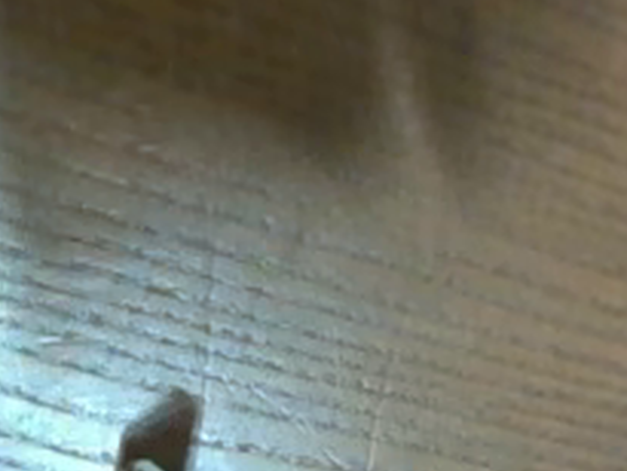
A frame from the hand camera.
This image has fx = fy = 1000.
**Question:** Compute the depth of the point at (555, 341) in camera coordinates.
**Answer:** Around 14.2 cm

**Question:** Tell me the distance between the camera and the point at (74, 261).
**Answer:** Around 12.7 cm

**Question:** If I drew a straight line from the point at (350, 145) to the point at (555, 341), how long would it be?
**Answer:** Around 4.3 cm

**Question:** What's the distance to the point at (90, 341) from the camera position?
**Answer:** Around 13.0 cm

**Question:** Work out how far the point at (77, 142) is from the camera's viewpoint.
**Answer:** Around 12.2 cm

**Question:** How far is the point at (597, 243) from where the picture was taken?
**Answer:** Around 13.8 cm

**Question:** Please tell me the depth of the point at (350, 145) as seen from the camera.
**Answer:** Around 12.8 cm

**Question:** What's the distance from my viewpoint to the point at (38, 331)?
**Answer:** Around 12.9 cm

